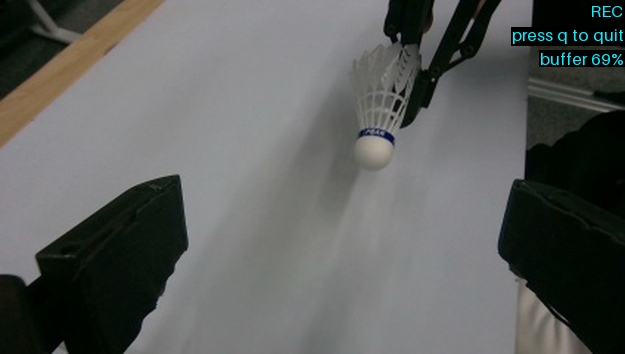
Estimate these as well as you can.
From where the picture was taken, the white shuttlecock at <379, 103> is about 0.214 m away.
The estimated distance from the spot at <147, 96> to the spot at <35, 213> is 0.159 m.
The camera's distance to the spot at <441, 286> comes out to 0.241 m.
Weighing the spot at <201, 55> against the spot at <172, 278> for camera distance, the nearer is the spot at <172, 278>.
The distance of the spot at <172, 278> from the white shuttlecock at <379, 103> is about 0.204 m.
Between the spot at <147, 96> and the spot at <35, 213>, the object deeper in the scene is the spot at <147, 96>.
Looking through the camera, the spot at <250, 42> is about 0.406 m away.
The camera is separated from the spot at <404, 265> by 0.250 m.
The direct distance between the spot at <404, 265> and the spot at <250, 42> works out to 0.324 m.
